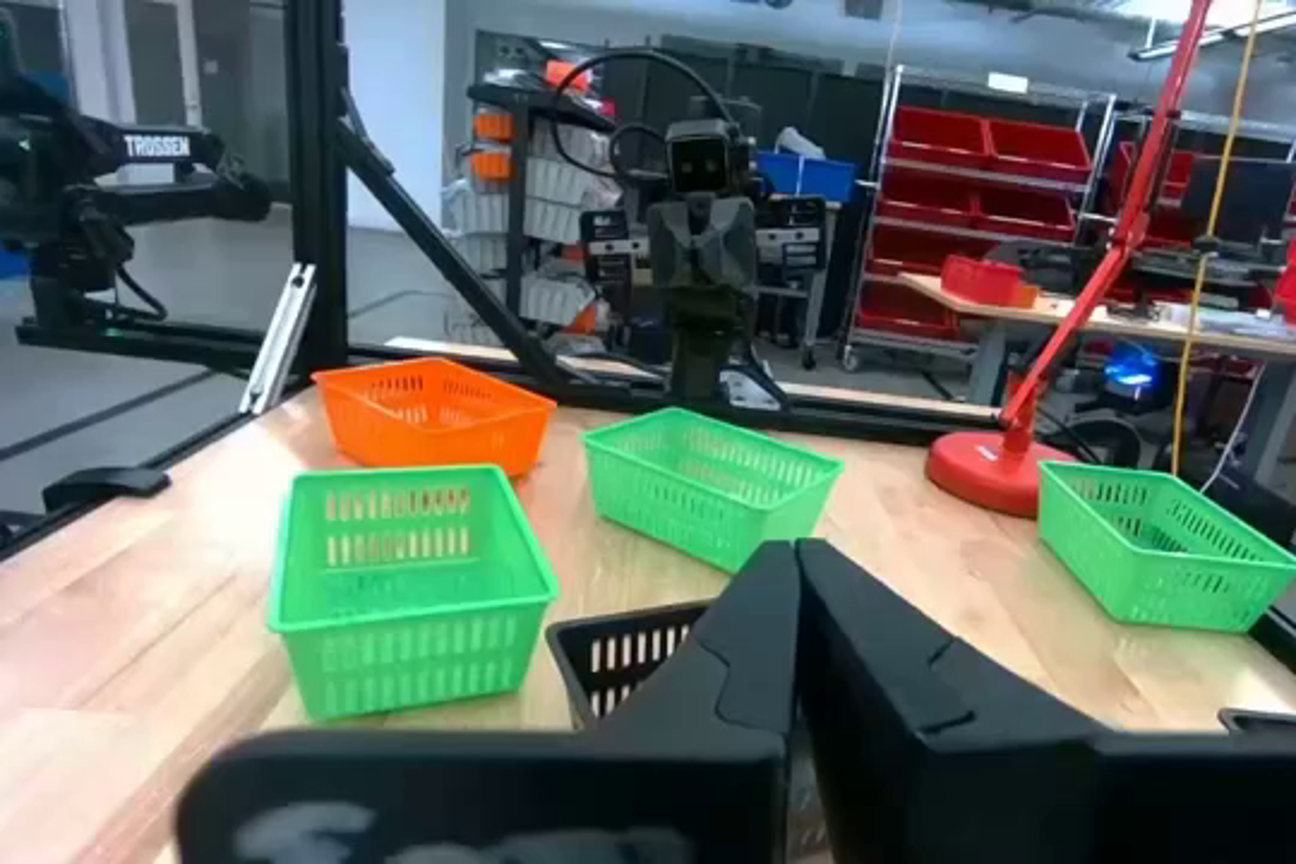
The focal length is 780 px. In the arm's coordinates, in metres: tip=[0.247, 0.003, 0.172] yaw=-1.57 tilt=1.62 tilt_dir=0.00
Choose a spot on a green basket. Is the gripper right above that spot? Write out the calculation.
Green basket: at (414, 579)
Where the gripper would land: below the image
Error right in the image: about -0.155 m
Error up in the image: about 0.280 m
Image right, in the arm's axes = (cos(yaw), sin(yaw)) = (cos(-1.57), sin(-1.57)) = (0.001, -1.000)
Image up, in the arm's axes = (-sin(yaw), cos(yaw)) = (1.000, 0.001)
Move = error right * image right + error up * image up = -0.155 * (0.001, -1.000) + 0.280 * (1.000, 0.001) = (0.280, 0.155) m
New position = tip + move = (0.247, 0.003) + (0.280, 0.155) = (0.527, 0.158) m
Distance to move = sqrt(0.280^2 + 0.155^2) = 0.320 m
Lined up (within 0.02 m)? 0.320 >= 0.02, so no
